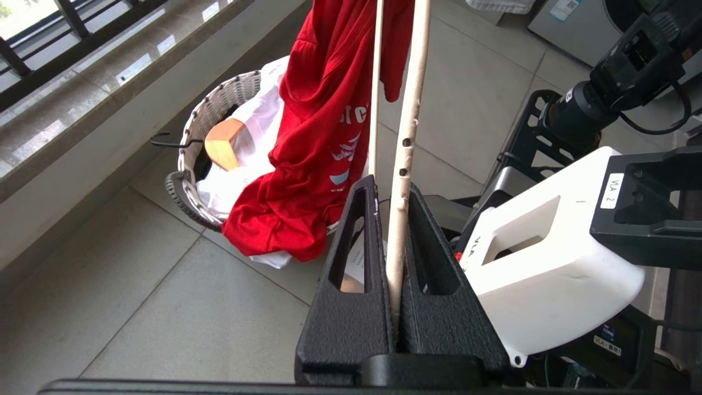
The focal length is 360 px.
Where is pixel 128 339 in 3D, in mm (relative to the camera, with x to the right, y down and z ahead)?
(-523, 316, 819)

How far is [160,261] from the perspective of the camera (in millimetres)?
911

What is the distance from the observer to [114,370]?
0.788 meters

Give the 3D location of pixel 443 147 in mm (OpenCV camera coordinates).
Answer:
(315, -195, 1225)

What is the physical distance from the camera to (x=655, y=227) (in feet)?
0.858

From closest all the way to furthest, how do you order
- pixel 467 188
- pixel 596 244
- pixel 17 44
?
1. pixel 596 244
2. pixel 17 44
3. pixel 467 188

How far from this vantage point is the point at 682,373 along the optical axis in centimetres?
59.4

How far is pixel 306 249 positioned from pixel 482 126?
0.948 m

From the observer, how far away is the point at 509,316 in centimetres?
42.1

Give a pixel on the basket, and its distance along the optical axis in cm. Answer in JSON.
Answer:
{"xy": [208, 110], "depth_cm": 73.3}

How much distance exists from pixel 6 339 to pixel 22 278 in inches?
5.14

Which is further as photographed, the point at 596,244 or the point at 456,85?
the point at 456,85

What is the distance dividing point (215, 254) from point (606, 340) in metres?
0.852

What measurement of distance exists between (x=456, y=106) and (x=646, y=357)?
1.004 metres

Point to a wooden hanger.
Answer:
[221,146]

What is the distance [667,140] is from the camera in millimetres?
1443

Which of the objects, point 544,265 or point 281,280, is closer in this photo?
point 544,265

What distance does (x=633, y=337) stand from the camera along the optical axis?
502 mm

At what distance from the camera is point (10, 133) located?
27.38 inches
